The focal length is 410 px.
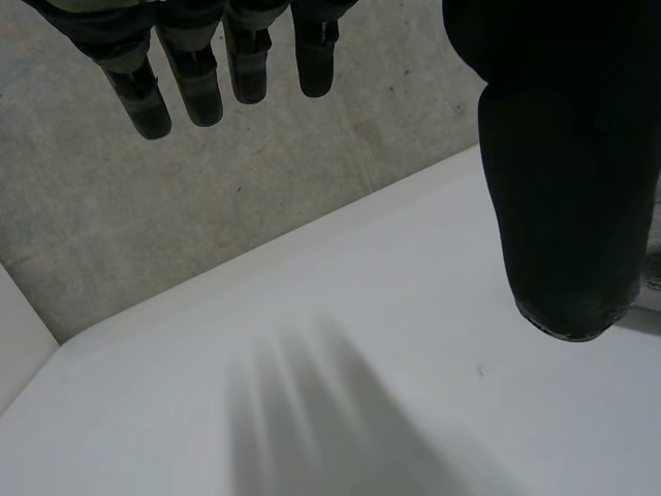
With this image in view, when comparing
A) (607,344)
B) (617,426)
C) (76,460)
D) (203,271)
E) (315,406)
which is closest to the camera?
(617,426)

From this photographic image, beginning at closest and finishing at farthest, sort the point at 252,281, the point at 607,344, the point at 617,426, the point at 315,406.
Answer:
the point at 617,426
the point at 607,344
the point at 315,406
the point at 252,281

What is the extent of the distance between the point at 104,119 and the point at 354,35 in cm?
41.0

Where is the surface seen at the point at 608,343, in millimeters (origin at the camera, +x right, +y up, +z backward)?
(131, -44, -190)

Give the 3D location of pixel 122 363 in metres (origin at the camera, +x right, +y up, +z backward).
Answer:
(-0.225, -0.120, -0.432)

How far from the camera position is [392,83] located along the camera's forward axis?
69.5 centimetres

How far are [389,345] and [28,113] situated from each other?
2.004 feet

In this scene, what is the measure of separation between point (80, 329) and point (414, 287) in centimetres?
57.1

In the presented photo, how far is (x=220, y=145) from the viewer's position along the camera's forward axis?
641mm

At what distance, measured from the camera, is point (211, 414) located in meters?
0.270

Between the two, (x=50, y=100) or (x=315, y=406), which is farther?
(x=50, y=100)

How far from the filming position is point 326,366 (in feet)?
0.880

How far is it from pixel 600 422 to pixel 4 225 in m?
0.730

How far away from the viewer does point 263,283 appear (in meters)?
0.492

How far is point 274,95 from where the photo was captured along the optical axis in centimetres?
64.6

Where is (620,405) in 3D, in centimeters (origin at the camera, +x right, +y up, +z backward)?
(11.4, -6.1, -15.9)

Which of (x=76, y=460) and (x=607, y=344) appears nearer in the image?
(x=607, y=344)

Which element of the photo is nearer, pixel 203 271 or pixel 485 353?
pixel 485 353

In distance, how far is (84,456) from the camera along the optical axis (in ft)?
0.946

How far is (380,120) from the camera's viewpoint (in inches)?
27.67

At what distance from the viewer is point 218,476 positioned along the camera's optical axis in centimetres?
21.1

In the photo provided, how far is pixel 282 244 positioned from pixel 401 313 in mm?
366

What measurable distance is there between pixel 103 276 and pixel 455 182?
55.4 centimetres
